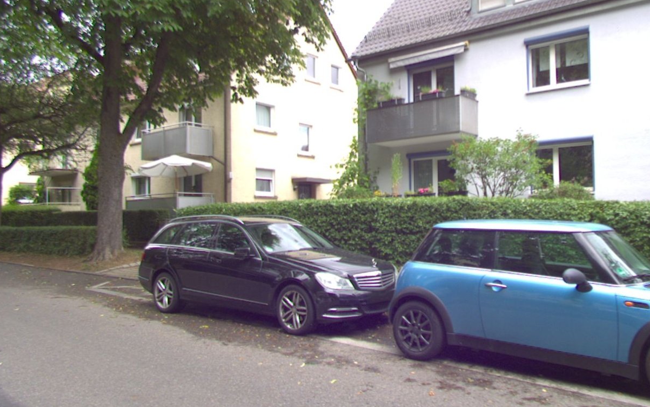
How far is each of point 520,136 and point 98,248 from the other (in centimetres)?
1187

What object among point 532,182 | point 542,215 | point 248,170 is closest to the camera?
point 542,215

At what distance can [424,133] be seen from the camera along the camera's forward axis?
1567cm

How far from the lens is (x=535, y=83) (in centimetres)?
1511

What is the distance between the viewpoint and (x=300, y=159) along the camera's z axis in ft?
87.5

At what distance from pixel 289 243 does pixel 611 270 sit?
18.5 ft

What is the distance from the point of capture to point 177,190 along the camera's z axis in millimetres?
23430

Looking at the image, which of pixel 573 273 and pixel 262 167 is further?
pixel 262 167

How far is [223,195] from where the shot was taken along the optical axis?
2398 centimetres

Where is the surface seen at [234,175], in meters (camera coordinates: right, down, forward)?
(-3.79, -1.17, 23.68)

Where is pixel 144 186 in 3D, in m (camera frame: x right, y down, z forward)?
(-9.65, -0.90, 30.82)

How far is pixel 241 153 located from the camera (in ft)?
78.8

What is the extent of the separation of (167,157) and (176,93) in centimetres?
815

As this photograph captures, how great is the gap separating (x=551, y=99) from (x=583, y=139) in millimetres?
1455

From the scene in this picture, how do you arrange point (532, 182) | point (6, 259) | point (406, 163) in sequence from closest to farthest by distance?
point (532, 182) → point (406, 163) → point (6, 259)

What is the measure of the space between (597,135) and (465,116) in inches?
155

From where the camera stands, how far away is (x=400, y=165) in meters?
17.6

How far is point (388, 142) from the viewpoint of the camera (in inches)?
655

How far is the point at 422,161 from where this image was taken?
17.4 metres

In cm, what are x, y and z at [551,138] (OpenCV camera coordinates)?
(623, -172, 1416)

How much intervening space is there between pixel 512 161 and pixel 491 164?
0.49m

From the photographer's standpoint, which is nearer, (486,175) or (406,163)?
(486,175)

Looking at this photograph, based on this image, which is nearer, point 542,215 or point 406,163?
point 542,215
